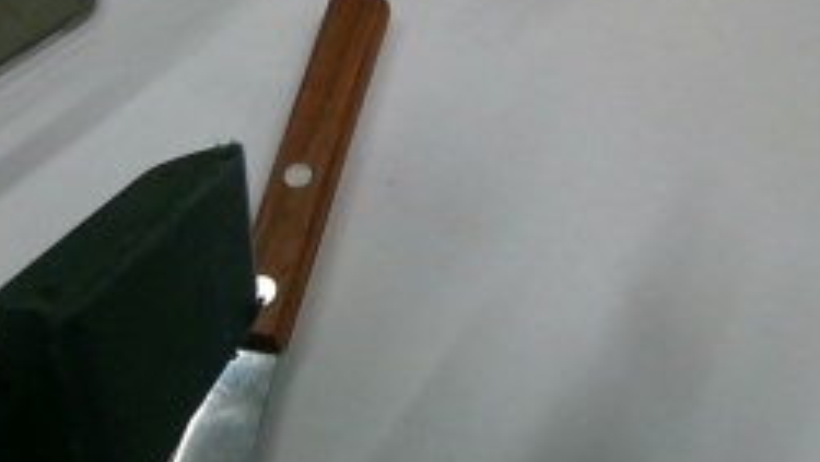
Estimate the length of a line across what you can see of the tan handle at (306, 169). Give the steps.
True size ≈ 1.4 cm
Edge pixels: (277, 161), (337, 179)
Apparent size = √((337 - 277)² + (179 - 161)²) = 63 px
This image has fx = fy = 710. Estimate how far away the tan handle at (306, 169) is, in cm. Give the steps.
Distance = focal length · true size / apparent size = 710 · 1.4 / 63 = 15.8 cm
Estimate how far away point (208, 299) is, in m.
0.081
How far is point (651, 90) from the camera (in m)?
0.192
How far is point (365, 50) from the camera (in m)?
0.180
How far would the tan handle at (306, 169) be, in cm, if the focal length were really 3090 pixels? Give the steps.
Distance = focal length · true size / apparent size = 3090 · 1.4 / 63 = 68.7 cm
